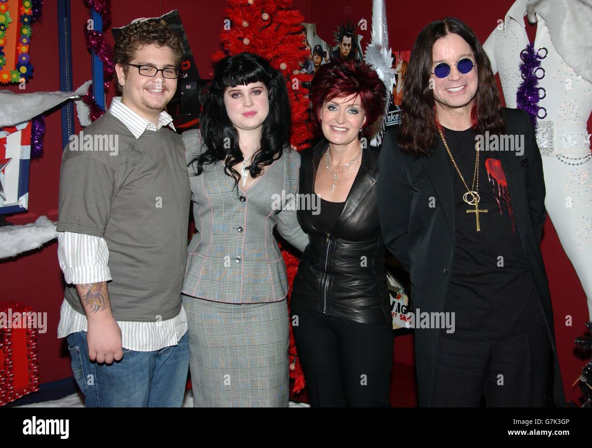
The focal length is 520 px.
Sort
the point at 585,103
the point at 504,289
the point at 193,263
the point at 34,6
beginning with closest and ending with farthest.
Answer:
1. the point at 504,289
2. the point at 193,263
3. the point at 585,103
4. the point at 34,6

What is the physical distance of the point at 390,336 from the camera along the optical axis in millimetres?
2371

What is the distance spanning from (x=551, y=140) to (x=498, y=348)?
155cm

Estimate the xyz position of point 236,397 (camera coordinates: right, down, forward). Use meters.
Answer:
(-0.27, 0.77, 2.32)

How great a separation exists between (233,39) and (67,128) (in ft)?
4.37

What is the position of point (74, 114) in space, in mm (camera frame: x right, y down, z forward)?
(-1552, -770, 3645)

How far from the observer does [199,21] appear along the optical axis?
427 centimetres

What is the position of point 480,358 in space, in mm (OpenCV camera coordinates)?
(693, 504, 1954)

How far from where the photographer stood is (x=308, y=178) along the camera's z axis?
99.4 inches

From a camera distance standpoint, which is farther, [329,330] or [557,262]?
[557,262]

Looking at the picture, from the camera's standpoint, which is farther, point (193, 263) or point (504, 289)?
point (193, 263)

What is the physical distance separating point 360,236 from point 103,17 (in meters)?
2.56

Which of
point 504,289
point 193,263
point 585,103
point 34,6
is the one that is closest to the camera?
point 504,289

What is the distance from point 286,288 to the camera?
96.3 inches

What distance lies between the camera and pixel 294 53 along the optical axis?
3.34m

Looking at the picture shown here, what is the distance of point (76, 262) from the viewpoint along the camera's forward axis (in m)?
1.93

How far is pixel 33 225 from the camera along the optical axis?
11.2 feet

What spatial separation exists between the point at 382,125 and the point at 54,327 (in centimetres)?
276

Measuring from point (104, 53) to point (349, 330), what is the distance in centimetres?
257

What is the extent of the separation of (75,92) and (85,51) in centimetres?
37

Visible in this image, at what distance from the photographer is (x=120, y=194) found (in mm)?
2039

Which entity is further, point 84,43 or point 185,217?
point 84,43

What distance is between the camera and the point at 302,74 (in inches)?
136
